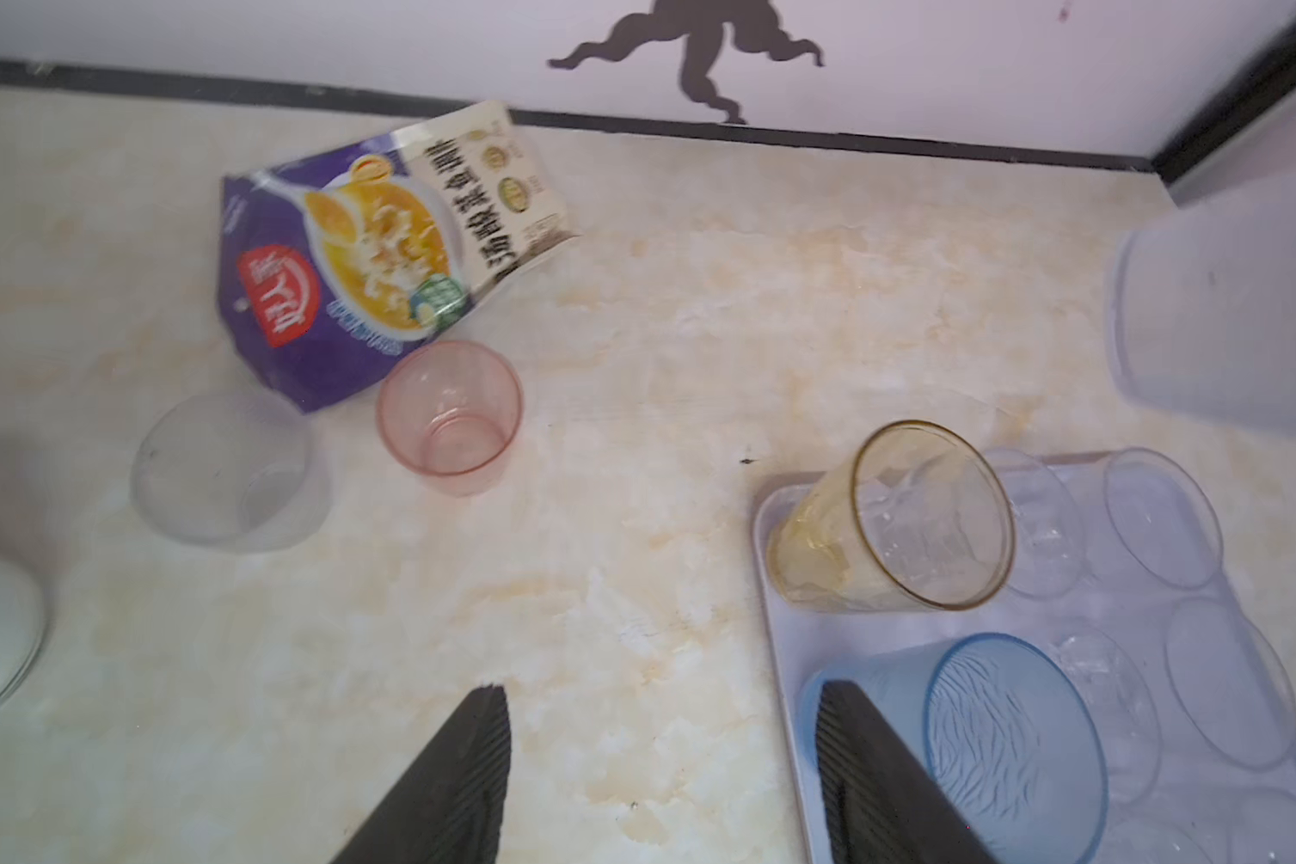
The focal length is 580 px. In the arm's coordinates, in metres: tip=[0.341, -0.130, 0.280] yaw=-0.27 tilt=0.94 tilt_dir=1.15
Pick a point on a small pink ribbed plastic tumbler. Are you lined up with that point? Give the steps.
Small pink ribbed plastic tumbler: pixel (451, 396)
Where the gripper would land if lowered straight down: (556, 707)
Gap right in the picture ≈ -0.079 m
Gap up in the picture ≈ 0.167 m
Picture right, in the arm's axes = (cos(yaw), sin(yaw)) = (cos(-0.27), sin(-0.27)) = (0.964, -0.267)
Picture up, in the arm's axes = (-sin(yaw), cos(yaw)) = (0.267, 0.964)
Move = gap right × picture right + gap up × picture up = -0.079 × (0.964, -0.267) + 0.167 × (0.267, 0.964) = (-0.032, 0.182) m
Target = tip + move = (0.341, -0.130) + (-0.032, 0.182) = (0.309, 0.052) m
Distance to move = √((-0.032)² + 0.182²) = 0.185 m
Lined up (within 0.02 m)? 0.185 ≥ 0.02, so no
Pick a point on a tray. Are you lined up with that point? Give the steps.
Tray: pixel (812, 640)
Where the gripper would land if lowered straight down: (556, 707)
Gap right in the picture ≈ 0.160 m
Gap up in the picture ≈ 0.035 m
Picture right, in the arm's axes = (cos(yaw), sin(yaw)) = (cos(-0.27), sin(-0.27)) = (0.964, -0.267)
Picture up, in the arm's axes = (-sin(yaw), cos(yaw)) = (0.267, 0.964)
Move = gap right × picture right + gap up × picture up = 0.160 × (0.964, -0.267) + 0.035 × (0.267, 0.964) = (0.164, -0.009) m
Target = tip + move = (0.341, -0.130) + (0.164, -0.009) = (0.505, -0.139) m
Distance to move = √(0.164² + (-0.009)²) = 0.164 m
Lined up (within 0.02 m)? 0.164 ≥ 0.02, so no
